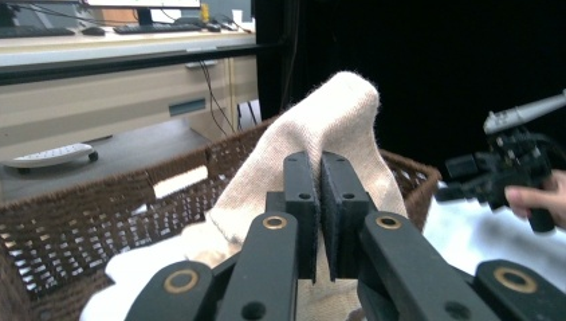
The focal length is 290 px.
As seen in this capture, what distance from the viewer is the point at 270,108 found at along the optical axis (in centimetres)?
177.2

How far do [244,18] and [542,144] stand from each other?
215.7cm

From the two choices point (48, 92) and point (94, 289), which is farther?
point (48, 92)

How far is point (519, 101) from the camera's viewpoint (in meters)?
1.00

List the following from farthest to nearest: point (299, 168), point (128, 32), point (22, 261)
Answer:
point (128, 32) > point (22, 261) > point (299, 168)

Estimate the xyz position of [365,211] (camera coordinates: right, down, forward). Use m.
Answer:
(0.022, 0.014, 0.078)

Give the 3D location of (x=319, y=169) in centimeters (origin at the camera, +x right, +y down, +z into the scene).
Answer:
(1.4, 0.4, 11.1)

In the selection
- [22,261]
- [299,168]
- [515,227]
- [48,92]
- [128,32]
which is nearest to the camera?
[299,168]

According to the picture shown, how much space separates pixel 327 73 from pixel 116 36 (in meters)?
1.07

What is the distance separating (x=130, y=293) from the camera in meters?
0.27

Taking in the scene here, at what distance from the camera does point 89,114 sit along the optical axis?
1.34 meters

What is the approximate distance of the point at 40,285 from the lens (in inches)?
12.19

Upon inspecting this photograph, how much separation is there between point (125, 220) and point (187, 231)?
7.3 cm

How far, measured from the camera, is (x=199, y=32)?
162.7 cm

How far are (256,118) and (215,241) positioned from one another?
1784mm

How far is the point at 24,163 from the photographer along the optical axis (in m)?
1.63

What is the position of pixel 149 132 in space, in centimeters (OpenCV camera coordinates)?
(-103.2, -21.8, 224.6)

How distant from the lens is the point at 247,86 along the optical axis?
6.128ft

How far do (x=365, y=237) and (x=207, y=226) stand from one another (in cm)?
33.6

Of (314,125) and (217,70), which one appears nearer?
(314,125)

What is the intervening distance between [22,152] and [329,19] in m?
1.53

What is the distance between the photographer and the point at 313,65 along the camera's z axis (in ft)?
5.34

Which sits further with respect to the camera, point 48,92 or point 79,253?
point 48,92
